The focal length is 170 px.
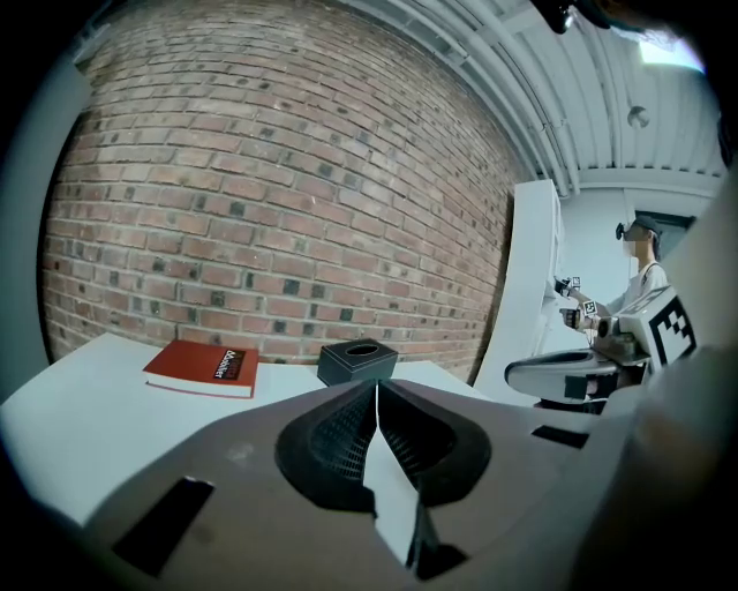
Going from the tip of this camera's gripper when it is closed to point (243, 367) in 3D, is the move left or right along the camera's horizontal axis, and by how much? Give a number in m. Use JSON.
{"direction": "left", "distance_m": 0.299}

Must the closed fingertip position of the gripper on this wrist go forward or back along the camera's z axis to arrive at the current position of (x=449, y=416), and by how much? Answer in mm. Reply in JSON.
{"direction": "back", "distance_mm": 58}

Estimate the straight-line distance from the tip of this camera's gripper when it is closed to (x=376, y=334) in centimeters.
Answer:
50.1

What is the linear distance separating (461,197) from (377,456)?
0.962 m

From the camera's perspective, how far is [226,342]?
38.2cm

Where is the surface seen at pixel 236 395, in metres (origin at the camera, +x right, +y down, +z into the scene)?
(-0.273, 0.204, 0.272)

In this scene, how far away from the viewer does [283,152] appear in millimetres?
361

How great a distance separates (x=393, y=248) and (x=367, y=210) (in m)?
0.154

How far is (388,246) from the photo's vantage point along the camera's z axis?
0.565m

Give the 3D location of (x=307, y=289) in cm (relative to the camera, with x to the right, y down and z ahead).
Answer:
(-17.9, -1.6, 46.9)

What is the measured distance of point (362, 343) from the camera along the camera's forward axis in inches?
20.24

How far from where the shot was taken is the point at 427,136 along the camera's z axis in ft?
1.826

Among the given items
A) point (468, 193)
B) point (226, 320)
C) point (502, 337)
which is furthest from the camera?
point (502, 337)

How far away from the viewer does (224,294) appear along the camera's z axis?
365 millimetres

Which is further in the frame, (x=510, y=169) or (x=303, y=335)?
(x=510, y=169)

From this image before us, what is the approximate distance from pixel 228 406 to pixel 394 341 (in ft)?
1.796

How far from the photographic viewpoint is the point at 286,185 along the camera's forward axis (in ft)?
1.271

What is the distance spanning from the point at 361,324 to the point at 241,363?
36.3 cm

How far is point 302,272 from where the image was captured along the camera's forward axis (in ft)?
1.491

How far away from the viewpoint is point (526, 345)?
0.748 m

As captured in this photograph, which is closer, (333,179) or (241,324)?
(241,324)

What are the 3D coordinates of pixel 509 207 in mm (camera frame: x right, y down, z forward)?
(963, -616, 955)

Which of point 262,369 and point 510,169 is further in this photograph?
point 510,169

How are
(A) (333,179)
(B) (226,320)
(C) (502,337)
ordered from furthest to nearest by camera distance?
(C) (502,337) → (A) (333,179) → (B) (226,320)

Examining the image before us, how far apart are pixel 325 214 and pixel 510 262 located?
107.9 cm

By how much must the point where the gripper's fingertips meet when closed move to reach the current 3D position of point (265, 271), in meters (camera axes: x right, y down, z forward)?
(-0.281, -0.113, 0.298)

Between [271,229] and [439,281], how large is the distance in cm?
64.3
